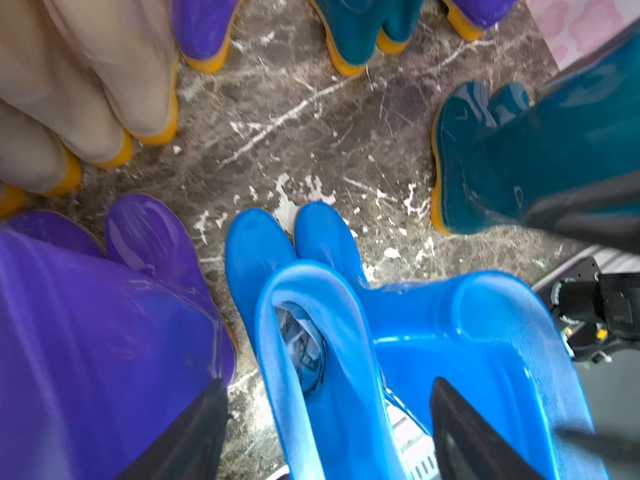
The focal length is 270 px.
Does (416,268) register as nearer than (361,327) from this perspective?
No

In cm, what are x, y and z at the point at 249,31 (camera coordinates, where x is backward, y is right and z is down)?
(-42.2, -11.0, -30.5)

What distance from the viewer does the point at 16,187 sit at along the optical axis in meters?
0.301

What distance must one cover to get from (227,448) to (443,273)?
1.243 feet

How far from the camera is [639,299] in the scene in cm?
33.0

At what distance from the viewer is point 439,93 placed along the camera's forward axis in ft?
1.559

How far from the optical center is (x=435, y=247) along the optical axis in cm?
43.2

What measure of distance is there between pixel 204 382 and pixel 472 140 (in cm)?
44.0

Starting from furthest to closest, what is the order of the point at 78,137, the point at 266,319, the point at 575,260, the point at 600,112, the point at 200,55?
the point at 575,260 > the point at 200,55 > the point at 78,137 > the point at 600,112 > the point at 266,319

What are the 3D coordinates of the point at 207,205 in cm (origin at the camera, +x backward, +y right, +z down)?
(-37.5, -15.4, -4.4)

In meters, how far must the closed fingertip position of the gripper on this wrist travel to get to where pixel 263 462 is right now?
0.335

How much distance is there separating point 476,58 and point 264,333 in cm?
62.2

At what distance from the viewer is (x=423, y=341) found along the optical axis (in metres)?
0.140

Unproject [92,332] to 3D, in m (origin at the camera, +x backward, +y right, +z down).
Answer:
(-0.118, -0.097, 0.037)

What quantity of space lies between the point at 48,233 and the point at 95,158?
0.303 ft

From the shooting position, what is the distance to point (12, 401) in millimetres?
87

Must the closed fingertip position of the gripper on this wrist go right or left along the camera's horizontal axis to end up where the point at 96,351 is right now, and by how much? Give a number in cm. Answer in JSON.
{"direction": "left", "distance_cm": 9.7}

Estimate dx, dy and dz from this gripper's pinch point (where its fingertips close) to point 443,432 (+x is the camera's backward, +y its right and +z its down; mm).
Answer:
(13, 36, 6)

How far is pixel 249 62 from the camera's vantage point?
415mm

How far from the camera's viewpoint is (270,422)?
351 mm

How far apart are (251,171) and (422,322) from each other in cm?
32.5

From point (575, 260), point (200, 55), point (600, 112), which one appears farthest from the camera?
point (575, 260)

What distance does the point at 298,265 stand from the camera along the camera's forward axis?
116mm

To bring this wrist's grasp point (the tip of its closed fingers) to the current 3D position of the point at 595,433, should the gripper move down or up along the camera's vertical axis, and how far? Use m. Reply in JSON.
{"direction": "down", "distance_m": 0.030}

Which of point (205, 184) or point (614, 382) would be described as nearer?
point (205, 184)

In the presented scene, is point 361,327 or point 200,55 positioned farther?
point 200,55

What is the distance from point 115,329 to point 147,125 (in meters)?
0.282
